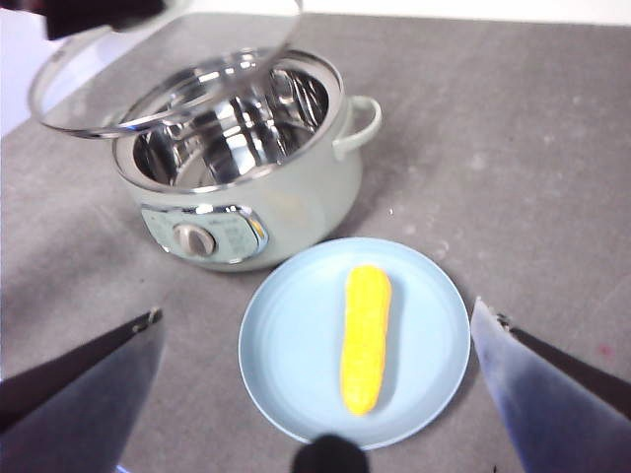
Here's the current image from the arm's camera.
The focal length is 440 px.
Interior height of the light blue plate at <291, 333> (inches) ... 0.7 in
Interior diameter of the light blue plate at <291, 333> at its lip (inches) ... 7.5 in
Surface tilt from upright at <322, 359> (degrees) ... 89 degrees
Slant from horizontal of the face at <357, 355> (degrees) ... 4 degrees
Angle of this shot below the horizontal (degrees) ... 48 degrees
